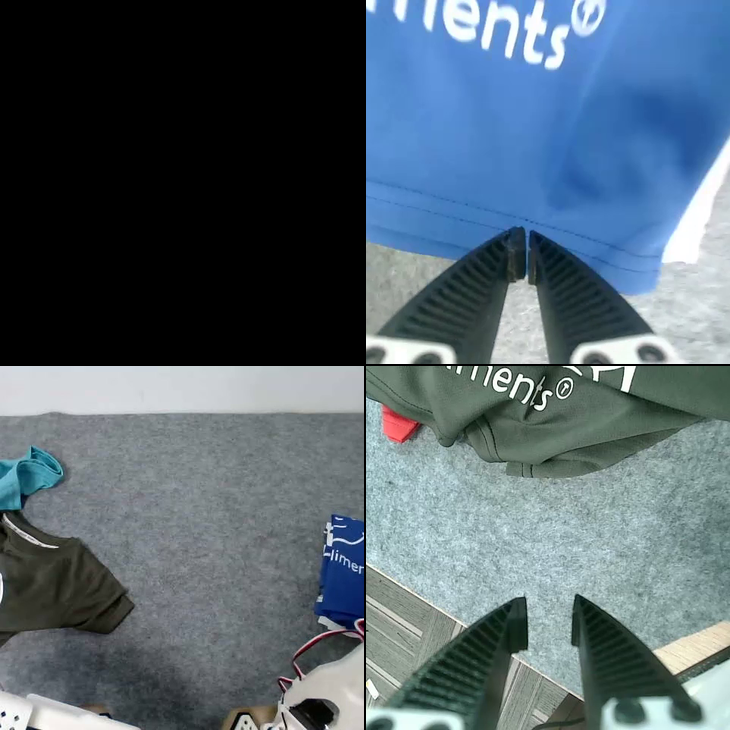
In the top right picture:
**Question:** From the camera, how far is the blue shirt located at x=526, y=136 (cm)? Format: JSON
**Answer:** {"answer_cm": 13.4}

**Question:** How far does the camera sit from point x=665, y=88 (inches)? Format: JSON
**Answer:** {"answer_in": 4.8}

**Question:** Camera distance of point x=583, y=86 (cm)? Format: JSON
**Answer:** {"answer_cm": 12.6}

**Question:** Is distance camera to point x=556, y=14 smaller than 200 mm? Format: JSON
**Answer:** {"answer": true}

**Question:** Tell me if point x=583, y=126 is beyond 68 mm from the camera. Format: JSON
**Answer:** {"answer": true}

